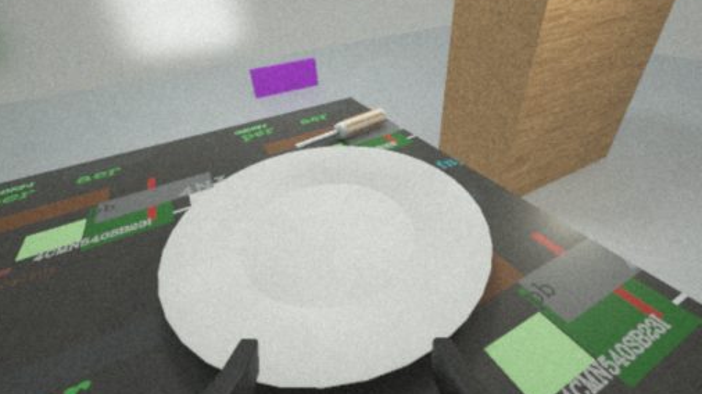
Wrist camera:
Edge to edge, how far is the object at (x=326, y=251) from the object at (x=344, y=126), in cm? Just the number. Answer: 2.2
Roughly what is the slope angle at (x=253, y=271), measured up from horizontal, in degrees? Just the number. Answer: 1
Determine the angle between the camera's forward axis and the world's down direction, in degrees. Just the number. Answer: 53
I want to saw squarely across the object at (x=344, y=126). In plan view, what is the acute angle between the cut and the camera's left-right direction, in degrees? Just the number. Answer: 56
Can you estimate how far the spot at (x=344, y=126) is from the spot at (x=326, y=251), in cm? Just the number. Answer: 18.4
